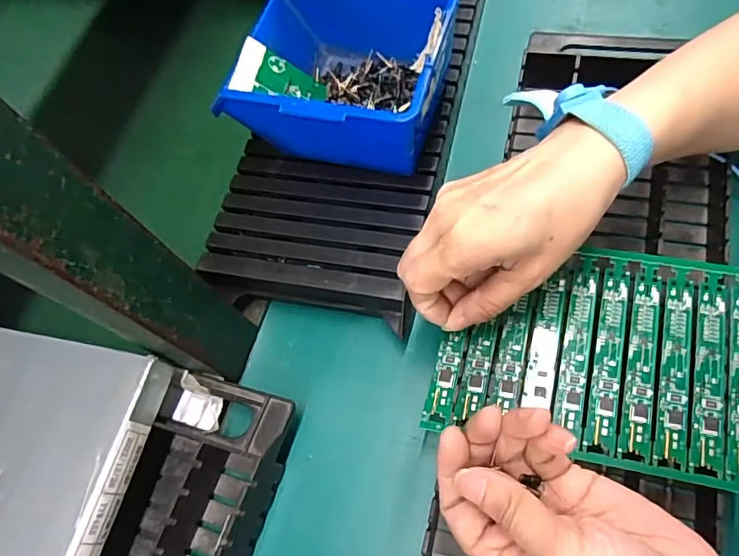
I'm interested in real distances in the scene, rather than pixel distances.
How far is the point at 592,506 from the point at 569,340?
0.303 feet

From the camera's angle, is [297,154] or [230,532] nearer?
[230,532]

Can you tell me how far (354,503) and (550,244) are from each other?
0.595ft

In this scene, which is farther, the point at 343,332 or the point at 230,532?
the point at 343,332

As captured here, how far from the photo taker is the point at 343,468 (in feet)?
0.944

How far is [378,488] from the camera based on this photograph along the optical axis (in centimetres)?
27.7

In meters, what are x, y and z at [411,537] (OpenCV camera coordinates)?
(0.023, 0.145, 0.260)

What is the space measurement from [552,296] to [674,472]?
0.108 metres

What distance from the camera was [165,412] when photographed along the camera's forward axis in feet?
1.026

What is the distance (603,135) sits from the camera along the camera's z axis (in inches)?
8.82

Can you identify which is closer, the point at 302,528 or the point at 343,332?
the point at 302,528

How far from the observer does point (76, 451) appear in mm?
268

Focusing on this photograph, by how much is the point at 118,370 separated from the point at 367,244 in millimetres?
156

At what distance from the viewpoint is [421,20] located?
0.343m

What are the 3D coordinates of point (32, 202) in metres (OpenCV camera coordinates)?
(-0.114, -0.024, 0.191)

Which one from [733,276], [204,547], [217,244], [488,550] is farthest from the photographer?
[217,244]

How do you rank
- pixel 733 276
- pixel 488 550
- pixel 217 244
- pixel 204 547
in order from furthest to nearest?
pixel 217 244 → pixel 204 547 → pixel 733 276 → pixel 488 550

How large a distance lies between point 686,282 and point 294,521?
0.851ft

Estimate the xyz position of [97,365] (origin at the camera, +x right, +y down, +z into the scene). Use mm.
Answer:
(-149, 51, 292)

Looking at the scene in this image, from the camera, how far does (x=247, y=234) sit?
334 mm

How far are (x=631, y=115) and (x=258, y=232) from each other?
223mm

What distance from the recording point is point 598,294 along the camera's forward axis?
263mm

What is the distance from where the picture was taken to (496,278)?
0.793ft
